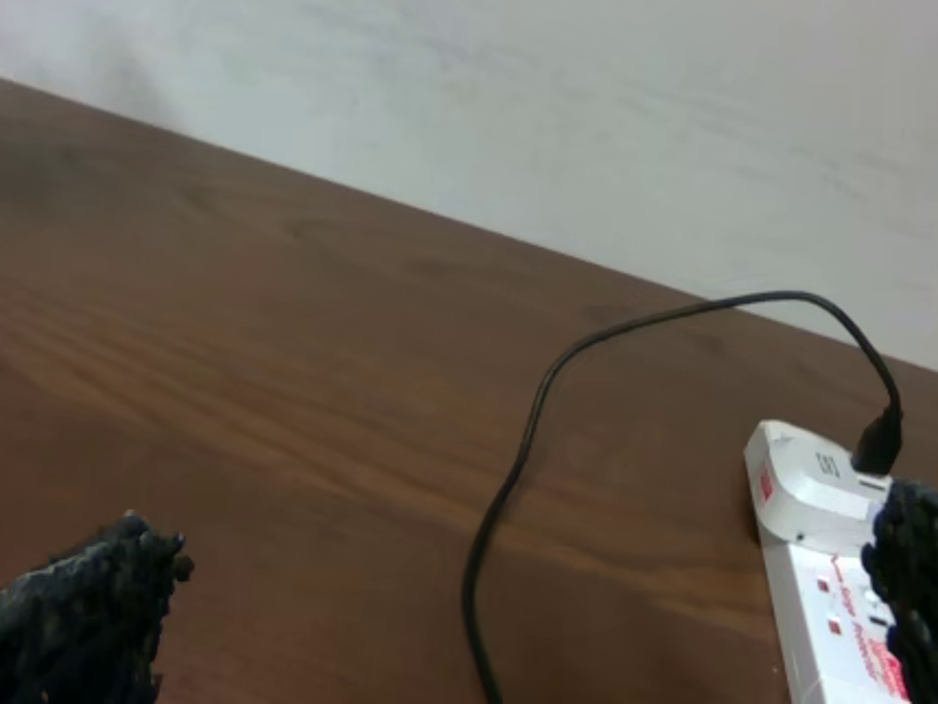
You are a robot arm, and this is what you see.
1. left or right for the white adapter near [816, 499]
right
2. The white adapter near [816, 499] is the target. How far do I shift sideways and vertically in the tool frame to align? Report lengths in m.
right: 0.142, down: 0.139
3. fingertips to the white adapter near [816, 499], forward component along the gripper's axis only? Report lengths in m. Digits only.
0.182
